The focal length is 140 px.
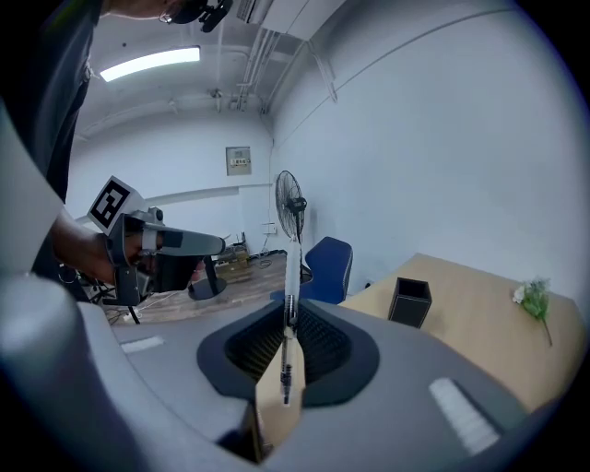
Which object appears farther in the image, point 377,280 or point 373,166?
point 377,280

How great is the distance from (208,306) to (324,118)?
2521 millimetres

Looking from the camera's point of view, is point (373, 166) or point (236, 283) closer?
point (373, 166)

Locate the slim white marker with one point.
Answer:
[292,276]

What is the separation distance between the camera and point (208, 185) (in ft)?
7.389

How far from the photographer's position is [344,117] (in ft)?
3.285

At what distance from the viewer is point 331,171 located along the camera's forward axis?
1311mm

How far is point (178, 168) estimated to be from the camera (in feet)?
6.449

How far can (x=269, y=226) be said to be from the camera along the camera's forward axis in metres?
2.858

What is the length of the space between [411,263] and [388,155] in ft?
2.314

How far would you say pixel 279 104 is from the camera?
6.604 feet

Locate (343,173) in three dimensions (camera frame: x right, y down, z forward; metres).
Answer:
(0.468, -0.514, 1.177)

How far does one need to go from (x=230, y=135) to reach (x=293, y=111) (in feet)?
4.318

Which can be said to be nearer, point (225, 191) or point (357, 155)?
point (357, 155)

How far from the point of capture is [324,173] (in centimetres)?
142.0

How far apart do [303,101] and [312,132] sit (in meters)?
0.545

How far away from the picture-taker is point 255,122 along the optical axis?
237.3 centimetres

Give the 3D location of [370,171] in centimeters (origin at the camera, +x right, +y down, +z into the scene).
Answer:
(59.2, -44.1, 93.0)
